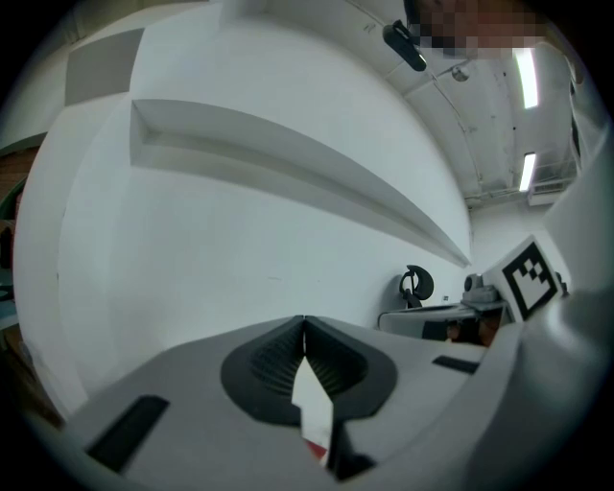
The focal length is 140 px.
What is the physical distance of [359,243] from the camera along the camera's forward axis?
2.088 ft

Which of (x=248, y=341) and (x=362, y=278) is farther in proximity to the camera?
(x=362, y=278)

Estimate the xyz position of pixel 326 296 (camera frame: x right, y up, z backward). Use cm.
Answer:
(7.7, -20.3, -54.7)

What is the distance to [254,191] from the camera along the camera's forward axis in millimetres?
439

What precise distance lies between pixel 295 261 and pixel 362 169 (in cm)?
41.5

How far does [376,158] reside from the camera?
50.7 centimetres

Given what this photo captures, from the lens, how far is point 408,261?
85.2cm

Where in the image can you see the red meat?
[315,448]

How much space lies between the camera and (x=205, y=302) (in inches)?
14.13

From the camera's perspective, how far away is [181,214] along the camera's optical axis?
0.339m

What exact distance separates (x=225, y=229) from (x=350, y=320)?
2.046ft

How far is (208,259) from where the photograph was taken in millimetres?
372

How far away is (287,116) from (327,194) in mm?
318

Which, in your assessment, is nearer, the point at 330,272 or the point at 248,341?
the point at 248,341

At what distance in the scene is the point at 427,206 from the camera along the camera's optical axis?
74.1cm

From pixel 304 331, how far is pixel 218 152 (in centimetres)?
55.0

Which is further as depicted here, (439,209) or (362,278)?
(439,209)

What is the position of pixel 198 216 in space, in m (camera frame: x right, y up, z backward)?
(-0.319, 0.085, -0.361)
